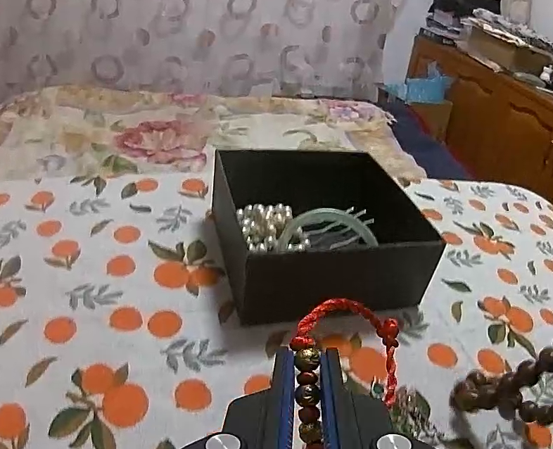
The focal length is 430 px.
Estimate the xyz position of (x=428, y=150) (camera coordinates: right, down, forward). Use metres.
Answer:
(0.469, -0.234, 1.280)

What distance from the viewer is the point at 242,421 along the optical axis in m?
0.09

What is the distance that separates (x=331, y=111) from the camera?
1.46 m

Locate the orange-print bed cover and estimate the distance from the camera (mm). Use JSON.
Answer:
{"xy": [41, 309], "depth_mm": 241}

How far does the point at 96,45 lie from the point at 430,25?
1.74m

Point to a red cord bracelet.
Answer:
(344,314)

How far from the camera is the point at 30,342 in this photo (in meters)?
0.22

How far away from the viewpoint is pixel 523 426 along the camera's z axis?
20.8cm

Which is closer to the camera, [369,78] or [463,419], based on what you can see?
[463,419]

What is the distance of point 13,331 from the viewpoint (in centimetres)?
22.3

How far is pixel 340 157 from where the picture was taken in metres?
0.35

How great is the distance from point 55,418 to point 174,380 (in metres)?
0.07

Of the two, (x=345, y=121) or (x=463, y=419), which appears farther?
(x=345, y=121)

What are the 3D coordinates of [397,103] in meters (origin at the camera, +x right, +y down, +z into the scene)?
(0.467, -0.480, 1.612)

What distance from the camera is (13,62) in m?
1.72

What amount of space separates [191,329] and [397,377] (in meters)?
0.13

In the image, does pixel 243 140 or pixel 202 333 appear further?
pixel 243 140

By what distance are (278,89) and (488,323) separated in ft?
6.80

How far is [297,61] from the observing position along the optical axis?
212.2cm
